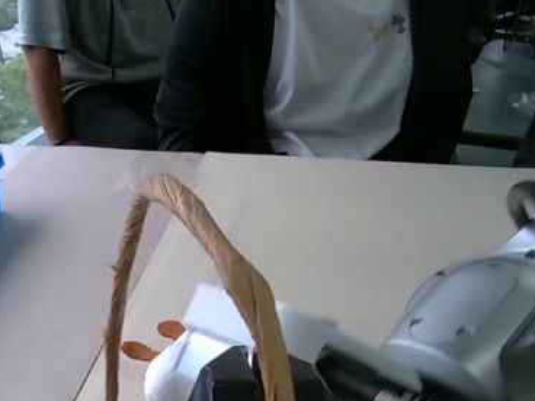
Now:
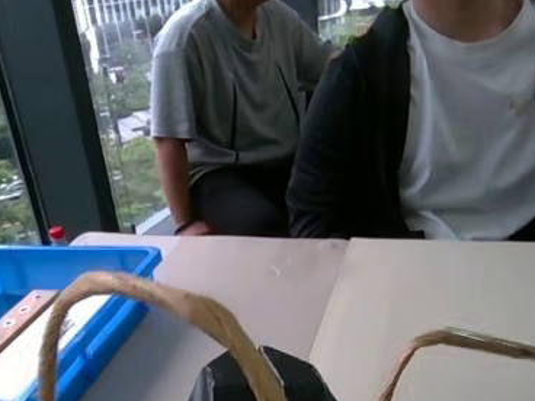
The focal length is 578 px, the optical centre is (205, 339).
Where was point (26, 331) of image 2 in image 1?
out of view
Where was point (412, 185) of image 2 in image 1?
[276, 104]
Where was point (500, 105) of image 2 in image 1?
[360, 27]
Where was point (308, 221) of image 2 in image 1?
[175, 138]
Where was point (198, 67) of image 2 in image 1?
out of view
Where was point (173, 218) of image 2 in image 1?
[47, 137]
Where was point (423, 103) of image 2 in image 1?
[288, 20]
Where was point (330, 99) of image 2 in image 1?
[196, 10]
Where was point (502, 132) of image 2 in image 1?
[361, 55]
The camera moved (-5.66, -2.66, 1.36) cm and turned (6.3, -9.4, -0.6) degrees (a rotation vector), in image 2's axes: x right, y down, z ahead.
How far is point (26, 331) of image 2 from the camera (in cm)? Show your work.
In image 1: out of view, so can't triangulate
Estimated depth: about 52.5 cm
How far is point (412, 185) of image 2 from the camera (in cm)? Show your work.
In image 1: (276, 104)
Lens distortion: small
Without the rotation = (276, 104) rotated by (-6.3, 9.4, 0.6) degrees = (373, 170)
Shift in x = 373 - 412 = -39 px
Pixels from centre = 373 - 205 = 168 px
Depth = (focal length * move right - pixels from centre * move ahead) / shift = (578 * (-5.66) - 168 * 1.36) / (-39) = (-3271.48 - 228.48) / (-39) = -3499.96 / (-39) = 89.7 cm
